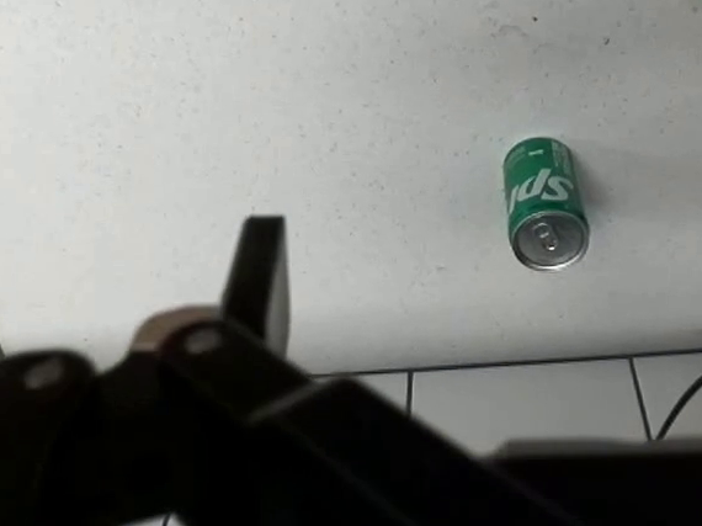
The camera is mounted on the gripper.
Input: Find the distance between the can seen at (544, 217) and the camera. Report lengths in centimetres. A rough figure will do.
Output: 64 cm
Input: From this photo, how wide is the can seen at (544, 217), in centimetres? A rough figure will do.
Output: 5 cm
